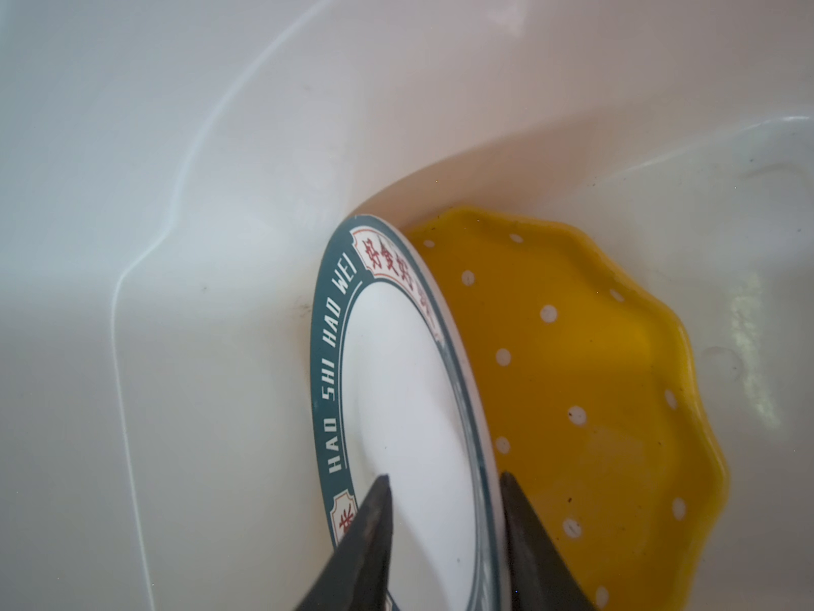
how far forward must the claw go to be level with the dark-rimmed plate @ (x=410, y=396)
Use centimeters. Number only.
3.8
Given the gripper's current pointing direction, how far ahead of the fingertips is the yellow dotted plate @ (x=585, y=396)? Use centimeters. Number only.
5.7
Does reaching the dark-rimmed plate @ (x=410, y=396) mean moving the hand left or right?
left
